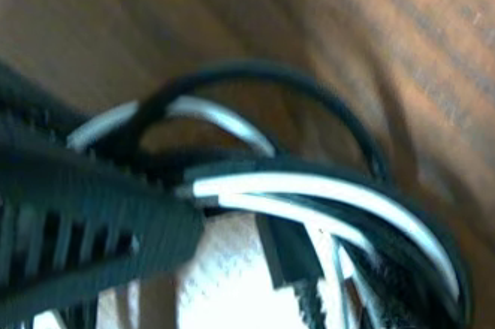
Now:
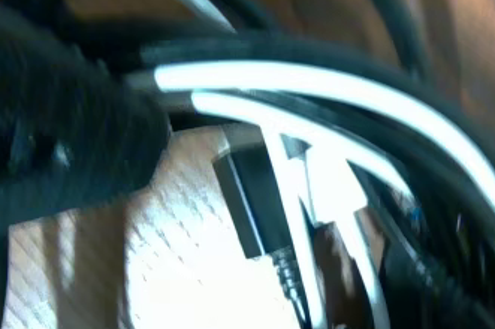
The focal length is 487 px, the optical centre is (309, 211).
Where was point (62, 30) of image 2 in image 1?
[135, 166]
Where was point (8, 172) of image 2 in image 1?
[103, 257]
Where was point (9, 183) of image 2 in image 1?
[104, 263]
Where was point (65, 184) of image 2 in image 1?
[139, 265]
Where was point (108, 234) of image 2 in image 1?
[164, 294]
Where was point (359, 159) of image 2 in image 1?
[338, 231]
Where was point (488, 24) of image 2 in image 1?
[434, 125]
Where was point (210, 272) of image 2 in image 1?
[241, 320]
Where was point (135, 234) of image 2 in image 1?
[184, 293]
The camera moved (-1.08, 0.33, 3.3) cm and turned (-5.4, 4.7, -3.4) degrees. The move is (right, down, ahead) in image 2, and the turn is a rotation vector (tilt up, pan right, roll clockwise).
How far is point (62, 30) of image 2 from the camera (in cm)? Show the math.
Match in image 1: (135, 166)
Lens distortion: small
With the camera's turn undone = (135, 166) rotated by (5.4, -4.7, 3.4) degrees = (90, 105)
Parallax in y = 105 - 30 = 75 px
Pixels from centre = 105 - 211 = -106 px
Depth = (focal length · move down - pixels from centre · move ahead) / parallax = (487 · 0.33 - (-106) · 3.3) / 75 = (160.71 - (-349.8)) / 75 = 510.51 / 75 = 6.8 cm
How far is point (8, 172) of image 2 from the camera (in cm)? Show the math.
Match in image 1: (103, 257)
Lens distortion: small
With the camera's turn undone = (103, 257) rotated by (5.4, -4.7, 3.4) degrees = (54, 198)
Parallax in x = 54 - 8 = 46 px
Pixels from centre = 54 - 309 = -255 px
Depth = (focal length · move right - pixels from centre · move ahead) / parallax = (487 · (-1.08) - (-255) · 3.3) / 46 = (-525.96 - (-841.5)) / 46 = 315.54 / 46 = 6.9 cm
